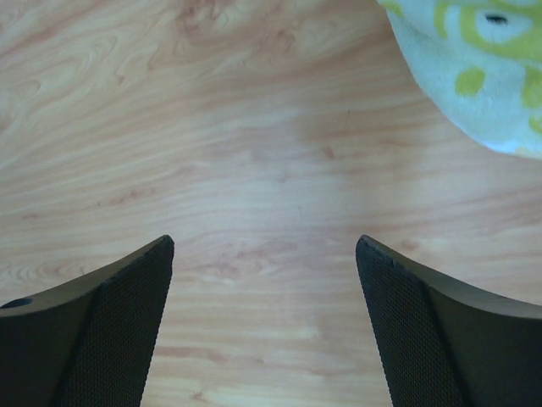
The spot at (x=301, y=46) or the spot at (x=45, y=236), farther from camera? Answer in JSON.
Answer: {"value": "spot at (x=45, y=236)"}
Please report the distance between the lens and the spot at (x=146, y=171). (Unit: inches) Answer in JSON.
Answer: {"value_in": 10.8}
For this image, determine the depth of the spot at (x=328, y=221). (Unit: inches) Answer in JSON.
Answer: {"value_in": 9.3}
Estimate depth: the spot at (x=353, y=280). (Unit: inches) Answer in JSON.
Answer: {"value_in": 9.7}
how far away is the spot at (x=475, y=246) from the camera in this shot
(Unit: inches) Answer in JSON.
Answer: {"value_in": 8.2}
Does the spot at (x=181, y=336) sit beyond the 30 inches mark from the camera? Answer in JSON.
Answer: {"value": false}
